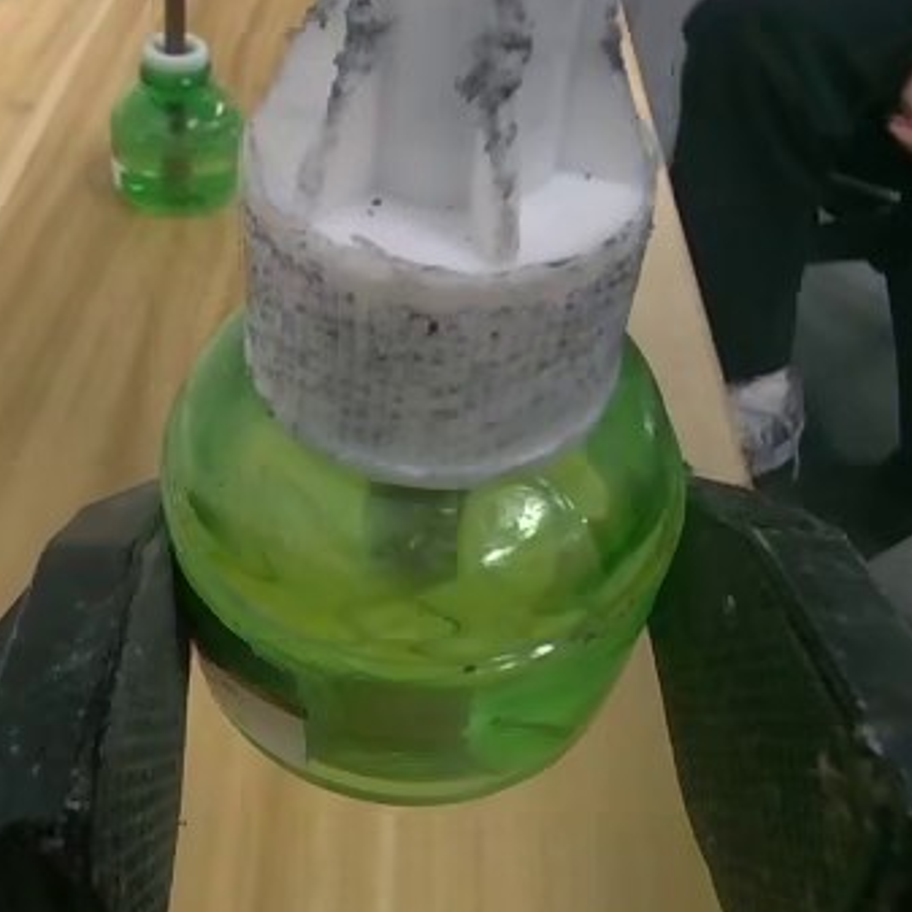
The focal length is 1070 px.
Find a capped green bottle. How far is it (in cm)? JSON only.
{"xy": [407, 588], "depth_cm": 7.1}
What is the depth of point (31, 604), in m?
0.07
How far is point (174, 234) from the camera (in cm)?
35.1
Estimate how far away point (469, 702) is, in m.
0.08
